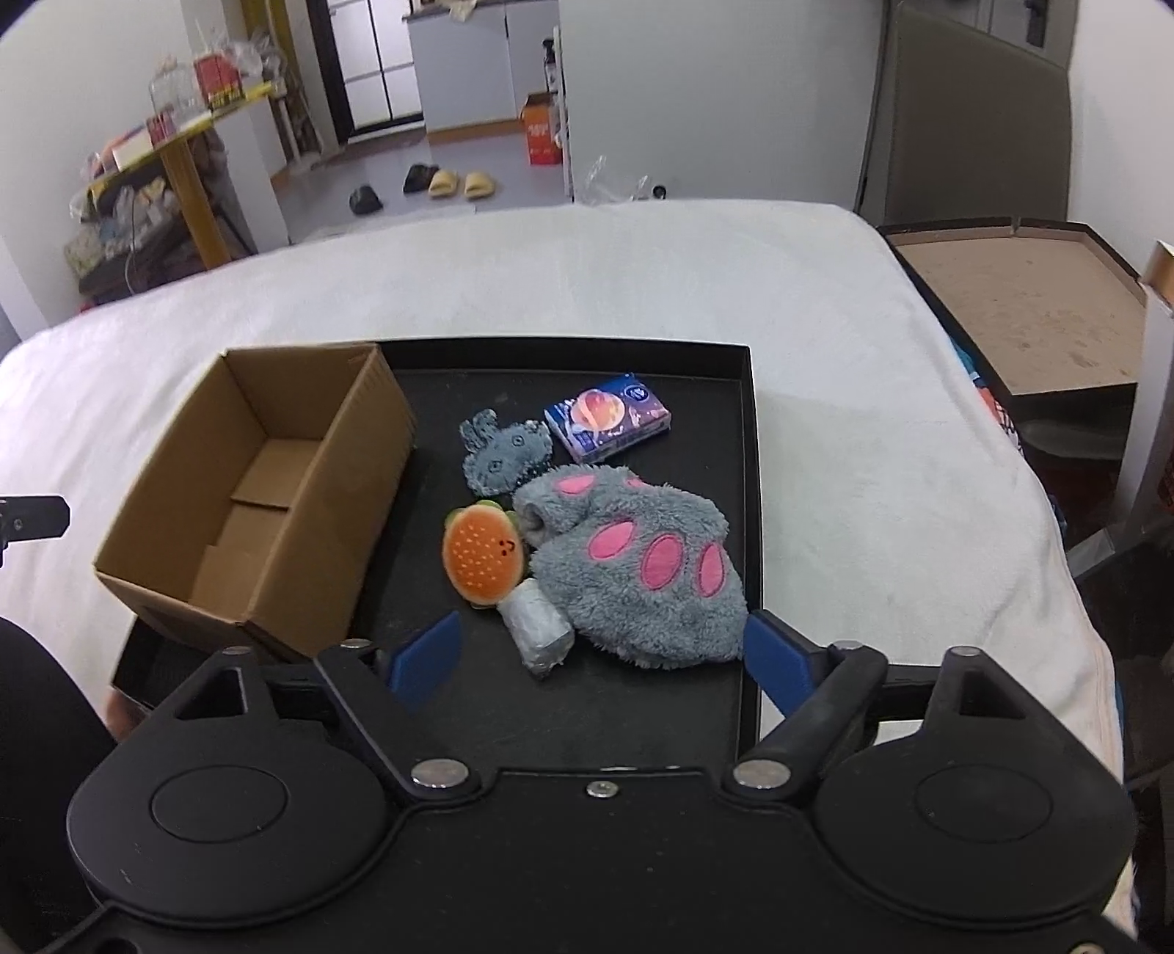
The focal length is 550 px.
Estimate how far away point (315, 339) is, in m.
0.51
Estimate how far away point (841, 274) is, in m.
0.51
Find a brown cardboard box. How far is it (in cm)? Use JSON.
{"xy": [250, 521], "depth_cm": 34.7}
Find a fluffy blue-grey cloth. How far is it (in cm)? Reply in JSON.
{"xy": [629, 558], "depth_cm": 25.8}
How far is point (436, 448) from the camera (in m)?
0.39
